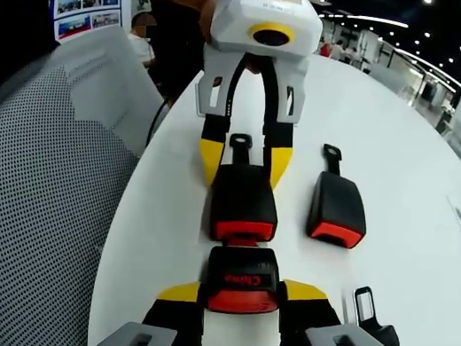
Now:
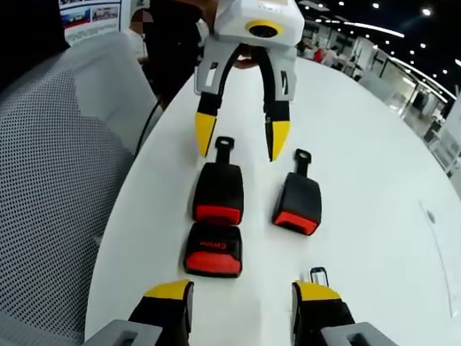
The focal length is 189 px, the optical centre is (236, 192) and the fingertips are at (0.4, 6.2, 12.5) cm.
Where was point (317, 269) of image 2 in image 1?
[363, 290]
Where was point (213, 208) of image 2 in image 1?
[236, 224]
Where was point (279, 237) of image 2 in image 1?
[316, 252]
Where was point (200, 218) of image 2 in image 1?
[221, 237]
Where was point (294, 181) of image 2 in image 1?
[330, 183]
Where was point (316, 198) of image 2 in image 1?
[357, 202]
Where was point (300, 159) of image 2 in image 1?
[330, 155]
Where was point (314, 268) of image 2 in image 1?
[359, 289]
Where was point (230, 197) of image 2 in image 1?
[257, 208]
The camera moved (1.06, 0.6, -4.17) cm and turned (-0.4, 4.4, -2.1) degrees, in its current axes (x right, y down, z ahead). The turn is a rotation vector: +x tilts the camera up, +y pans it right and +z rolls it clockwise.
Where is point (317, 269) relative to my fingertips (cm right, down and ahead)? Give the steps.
In image 1: (363, 290)
Lens distortion: too large to triangulate
Estimated depth: about 17.1 cm
Right of the camera: about 8.4 cm
Down from the camera: about 8.0 cm
From the fingertips = (right, down, depth) - fingertips = (8.4, 8.0, 17.1) - (0.4, 6.2, 12.5) = (8.0, 1.8, 4.6) cm
Between the fingers? no
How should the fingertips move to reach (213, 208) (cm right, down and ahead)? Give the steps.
In image 1: (236, 224)
Lens distortion: small
Without the rotation = (236, 224) rotated by (0.4, -4.4, 2.1) degrees = (220, 222)
Shift in y = 222 - 208 = 14 px
Pixels from centre = 222 - 192 = 30 px
Depth = (focal length * move down - pixels from centre * move ahead) / shift = (189 * 0.6 - 30 * (-4.17)) / 14 = (113.4 - (-125.1)) / 14 = 238.5 / 14 = 17.0 cm
Right of the camera = (x - centre x) * depth / focal length = (213 - 236) * 17.0 / 189 = -2.1 cm
Down from the camera = (y - centre y) * depth / focal length = (208 - 192) * 17.0 / 189 = 1.4 cm
From the fingertips = (right, down, depth) - fingertips = (-2.1, 1.4, 17.0) - (0.4, 6.2, 12.5) = (-2.5, -4.8, 4.5) cm
Between the fingers? no
